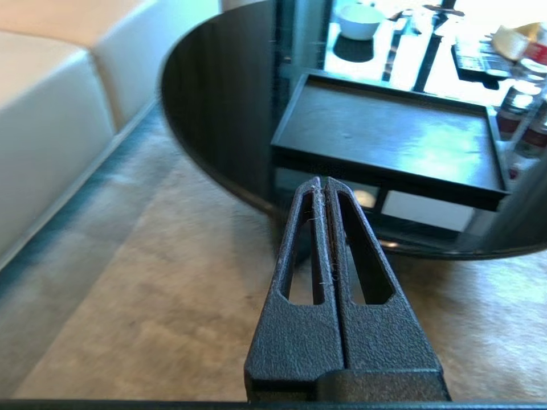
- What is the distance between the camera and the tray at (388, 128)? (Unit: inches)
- About 25.4 inches
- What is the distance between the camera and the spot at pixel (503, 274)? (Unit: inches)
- About 37.9 inches
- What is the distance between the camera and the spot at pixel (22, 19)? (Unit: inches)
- About 38.7 inches
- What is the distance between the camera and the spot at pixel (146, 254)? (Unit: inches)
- About 39.1 inches
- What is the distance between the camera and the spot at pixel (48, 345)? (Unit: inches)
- About 32.2 inches
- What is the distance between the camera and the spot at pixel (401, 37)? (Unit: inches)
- About 37.0 inches
